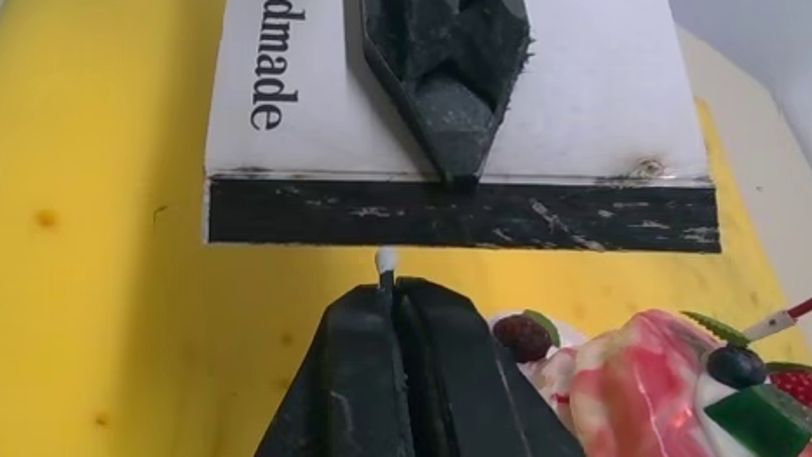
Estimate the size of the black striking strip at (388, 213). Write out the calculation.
True size ≈ 8.2 cm
Edges: (210, 210), (717, 220)
Size in pixels = √((717 − 210)² + (220 − 210)²) = 507 px
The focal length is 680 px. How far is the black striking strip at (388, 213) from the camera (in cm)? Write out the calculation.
Depth = focal length × true size ÷ size in pixels = 680 × 8.2 ÷ 507 = 11.0 cm
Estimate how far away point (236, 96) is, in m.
0.119
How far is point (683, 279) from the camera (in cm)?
38.7
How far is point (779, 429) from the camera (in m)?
0.173
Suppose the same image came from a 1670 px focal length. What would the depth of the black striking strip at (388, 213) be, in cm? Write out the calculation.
Depth = focal length × true size ÷ size in pixels = 1670 × 8.2 ÷ 507 = 27.0 cm
